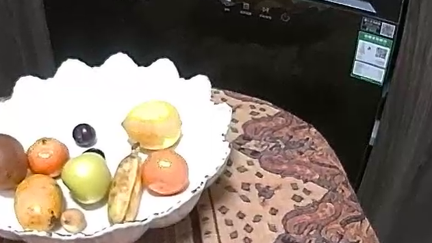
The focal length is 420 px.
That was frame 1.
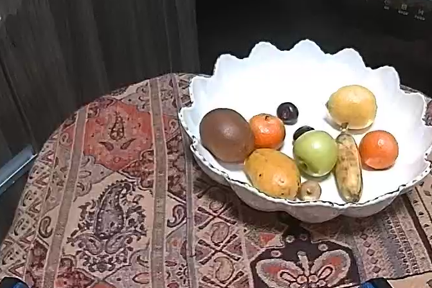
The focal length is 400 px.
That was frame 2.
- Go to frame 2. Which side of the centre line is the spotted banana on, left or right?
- Right.
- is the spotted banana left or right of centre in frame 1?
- Left.
